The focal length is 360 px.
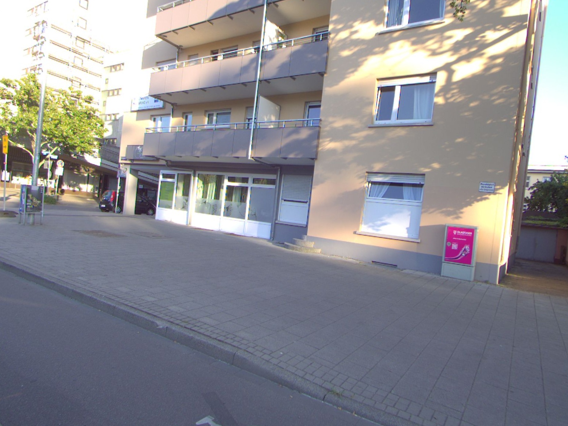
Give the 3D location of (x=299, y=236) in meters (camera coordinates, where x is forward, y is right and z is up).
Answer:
(13.98, 0.58, -0.89)

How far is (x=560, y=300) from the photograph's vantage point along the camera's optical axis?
7.79 meters

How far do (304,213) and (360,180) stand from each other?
3.46 m

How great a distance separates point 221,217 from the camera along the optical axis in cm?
1671

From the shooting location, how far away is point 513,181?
9.41 m

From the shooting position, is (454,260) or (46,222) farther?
(46,222)

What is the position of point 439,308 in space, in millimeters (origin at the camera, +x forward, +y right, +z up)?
(6307, 2744, -1619)

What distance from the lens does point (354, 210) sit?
11.3m

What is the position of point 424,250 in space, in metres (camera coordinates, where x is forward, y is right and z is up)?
(10.01, 3.91, -1.01)

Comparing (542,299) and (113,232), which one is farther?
(113,232)

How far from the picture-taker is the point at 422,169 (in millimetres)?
10144

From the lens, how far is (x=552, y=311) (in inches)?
269

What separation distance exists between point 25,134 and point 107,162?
9219 mm

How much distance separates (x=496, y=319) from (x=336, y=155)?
6.99 m

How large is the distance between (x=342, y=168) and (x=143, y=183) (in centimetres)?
4007

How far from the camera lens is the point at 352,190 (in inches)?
446

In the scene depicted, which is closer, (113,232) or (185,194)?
(113,232)

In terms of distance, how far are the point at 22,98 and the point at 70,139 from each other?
4739 mm

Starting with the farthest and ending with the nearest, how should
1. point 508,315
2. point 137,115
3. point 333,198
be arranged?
1. point 137,115
2. point 333,198
3. point 508,315

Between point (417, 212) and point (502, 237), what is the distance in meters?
2.21

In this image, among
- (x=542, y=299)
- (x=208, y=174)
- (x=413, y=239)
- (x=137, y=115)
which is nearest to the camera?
(x=542, y=299)

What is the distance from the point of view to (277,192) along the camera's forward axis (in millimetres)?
14592

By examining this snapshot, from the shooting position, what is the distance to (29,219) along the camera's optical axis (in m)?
12.1
